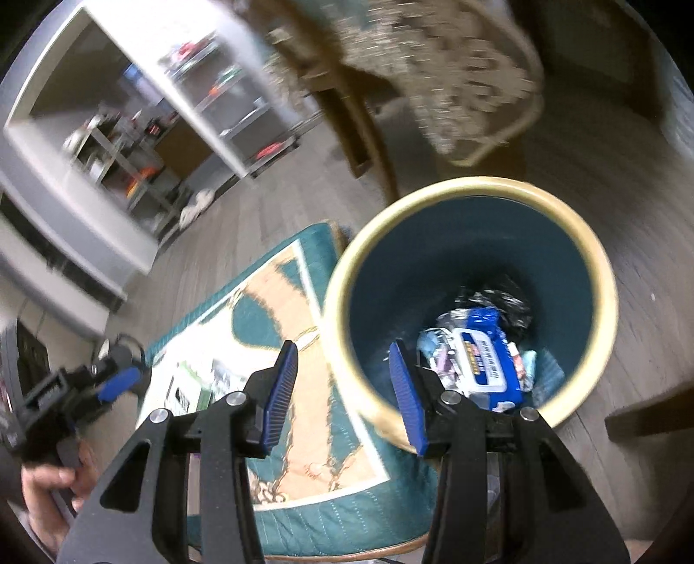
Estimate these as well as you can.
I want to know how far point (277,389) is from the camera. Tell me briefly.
Estimated at 86 mm.
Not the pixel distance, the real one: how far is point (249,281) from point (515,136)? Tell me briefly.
Best guess: 404 mm.
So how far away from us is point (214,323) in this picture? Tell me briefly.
Looks like 393 mm.
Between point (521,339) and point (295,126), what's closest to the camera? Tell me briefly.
Point (521,339), by the look of it.
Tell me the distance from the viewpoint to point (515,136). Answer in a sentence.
Its depth is about 192 mm.
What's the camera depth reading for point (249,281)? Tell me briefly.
Around 400 mm.
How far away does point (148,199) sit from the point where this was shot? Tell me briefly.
1955 mm from the camera.
